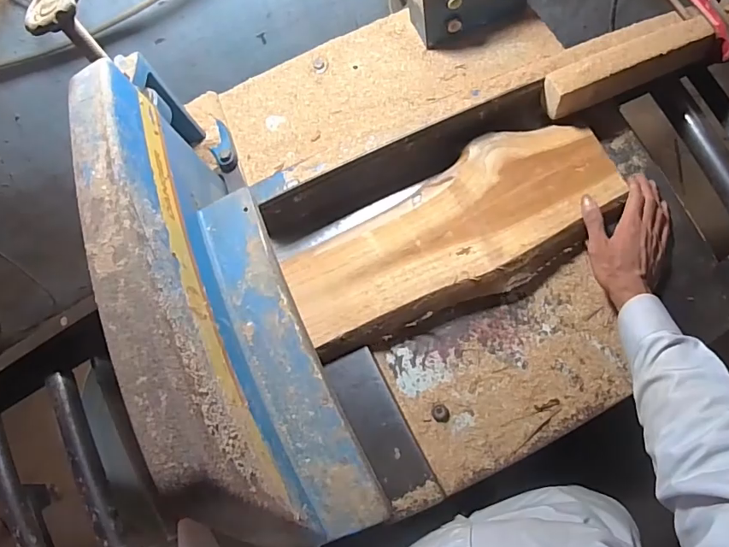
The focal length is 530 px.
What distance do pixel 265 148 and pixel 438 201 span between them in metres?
0.283

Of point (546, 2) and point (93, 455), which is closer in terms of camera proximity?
point (93, 455)

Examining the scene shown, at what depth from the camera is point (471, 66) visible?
0.738 metres

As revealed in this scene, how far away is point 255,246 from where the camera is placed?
54.6 centimetres

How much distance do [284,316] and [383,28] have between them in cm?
51.7

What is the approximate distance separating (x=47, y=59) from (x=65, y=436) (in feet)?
2.436

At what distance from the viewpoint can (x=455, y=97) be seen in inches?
27.60

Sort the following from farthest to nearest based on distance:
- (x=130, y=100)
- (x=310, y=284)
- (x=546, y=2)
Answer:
(x=546, y=2)
(x=310, y=284)
(x=130, y=100)

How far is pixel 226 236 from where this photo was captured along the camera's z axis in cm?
55.4

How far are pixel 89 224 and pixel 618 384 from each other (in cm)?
60.9

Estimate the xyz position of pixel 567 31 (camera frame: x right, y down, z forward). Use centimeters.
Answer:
(60.8, -73.9, 139.7)

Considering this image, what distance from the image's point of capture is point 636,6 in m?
1.504

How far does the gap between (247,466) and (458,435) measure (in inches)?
12.37

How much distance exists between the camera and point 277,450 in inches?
18.25

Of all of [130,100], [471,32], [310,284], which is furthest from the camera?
[471,32]

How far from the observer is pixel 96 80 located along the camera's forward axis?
1.401ft

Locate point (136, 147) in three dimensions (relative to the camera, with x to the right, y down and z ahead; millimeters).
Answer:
(-215, -111, 448)

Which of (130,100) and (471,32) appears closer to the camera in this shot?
(130,100)

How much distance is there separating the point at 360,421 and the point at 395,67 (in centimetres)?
51.3

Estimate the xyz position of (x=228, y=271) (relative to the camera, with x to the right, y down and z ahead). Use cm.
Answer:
(-14.4, -0.1, 54.2)

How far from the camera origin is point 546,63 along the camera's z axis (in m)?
0.681

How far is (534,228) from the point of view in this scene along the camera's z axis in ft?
2.038

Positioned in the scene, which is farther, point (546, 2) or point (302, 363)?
point (546, 2)
